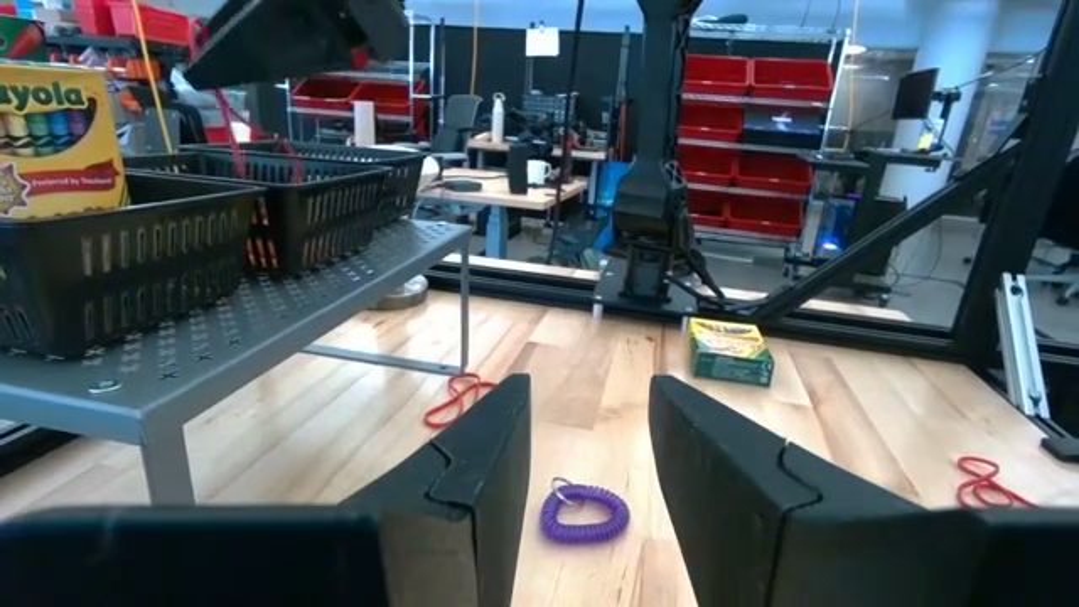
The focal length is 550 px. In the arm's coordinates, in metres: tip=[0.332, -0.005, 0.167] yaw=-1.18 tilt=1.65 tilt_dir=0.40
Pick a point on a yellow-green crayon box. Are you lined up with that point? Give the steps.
Yellow-green crayon box: pixel (61, 166)
Where the gripper would land if lowered vertically: below the image
Error right in the image: about -0.218 m
Error up in the image: about 0.137 m
Image right, in the arm's axes = (cos(yaw), sin(yaw)) = (cos(-1.18), sin(-1.18)) = (0.381, -0.925)
Image up, in the arm's axes = (-sin(yaw), cos(yaw)) = (0.925, 0.381)
Move = error right * image right + error up * image up = -0.218 * (0.381, -0.925) + 0.137 * (0.925, 0.381) = (0.044, 0.254) m
Goal = tip + move = (0.332, -0.005) + (0.044, 0.254) = (0.376, 0.249) m
Length of the move = sqrt(0.044^2 + 0.254^2) = 0.258 m
Lined up (within 0.02 m)? 0.258 >= 0.02, so no
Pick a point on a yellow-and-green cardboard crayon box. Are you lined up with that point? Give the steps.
Yellow-and-green cardboard crayon box: pixel (729, 351)
Where the gripper would land if lowered vertically: below the image
Error right in the image: about 0.175 m
Error up in the image: about 0.392 m
Image right, in the arm's axes = (cos(yaw), sin(yaw)) = (cos(-1.18), sin(-1.18)) = (0.381, -0.925)
Image up, in the arm's axes = (-sin(yaw), cos(yaw)) = (0.925, 0.381)
Move = error right * image right + error up * image up = 0.175 * (0.381, -0.925) + 0.392 * (0.925, 0.381) = (0.429, -0.013) m
Goal = tip + move = (0.332, -0.005) + (0.429, -0.013) = (0.761, -0.018) m
Length of the move = sqrt(0.429^2 + (-0.013)^2) = 0.429 m
Lined up (within 0.02 m)? 0.429 >= 0.02, so no
